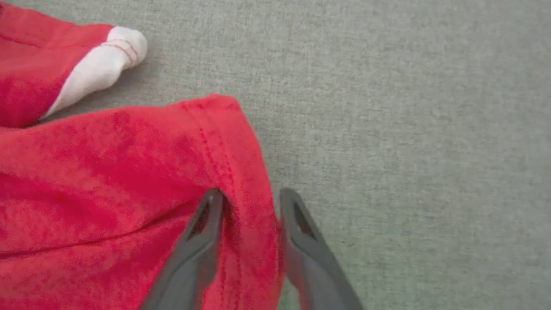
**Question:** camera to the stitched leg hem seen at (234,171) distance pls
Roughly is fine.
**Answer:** 11 centimetres.

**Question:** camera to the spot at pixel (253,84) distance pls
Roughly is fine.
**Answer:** 15 centimetres.

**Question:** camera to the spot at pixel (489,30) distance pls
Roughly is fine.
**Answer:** 18 centimetres.

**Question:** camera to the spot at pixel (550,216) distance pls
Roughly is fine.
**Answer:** 14 centimetres.

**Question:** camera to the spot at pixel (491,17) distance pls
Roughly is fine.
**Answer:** 18 centimetres.

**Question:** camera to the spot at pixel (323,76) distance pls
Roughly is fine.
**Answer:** 16 centimetres.

